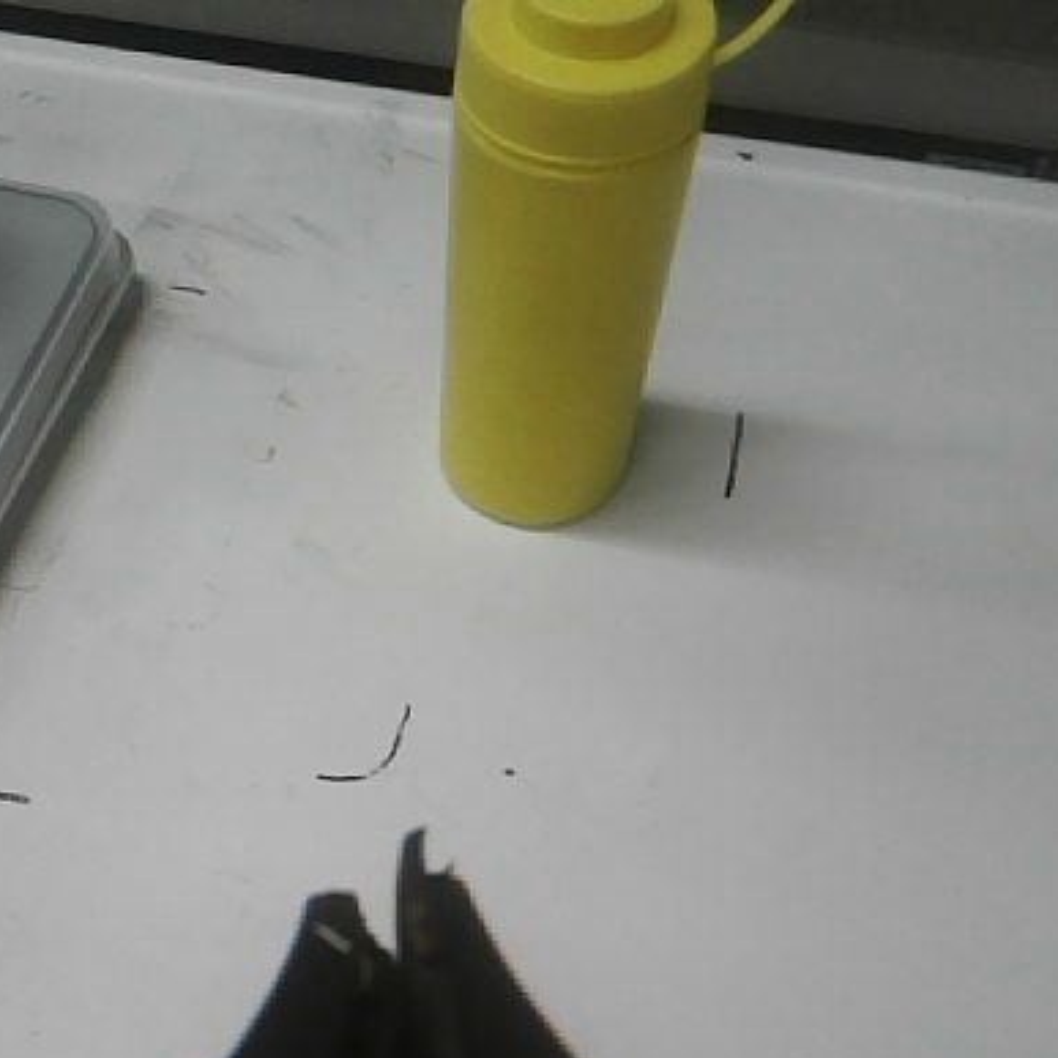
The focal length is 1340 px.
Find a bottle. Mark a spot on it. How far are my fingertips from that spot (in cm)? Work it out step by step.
Where the fingertips would meet: pixel (400, 993), depth: about 11.7 cm
Bottle: pixel (578, 94), depth: about 30.8 cm
Ahead = object depth - fingertip depth = 30.8 - 11.7 = 19.1 cm
Right of the fingertips: about 4.5 cm
Down from the fingertips: about -15.2 cm
Distance = sqrt(ahead^2 + right^2 + down^2) = sqrt(19.1^2 + 4.5^2 + (-15.2)^2) = 24.8 cm
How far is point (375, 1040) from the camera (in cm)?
8.8
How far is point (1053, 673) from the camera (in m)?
0.41
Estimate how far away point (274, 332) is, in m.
0.49
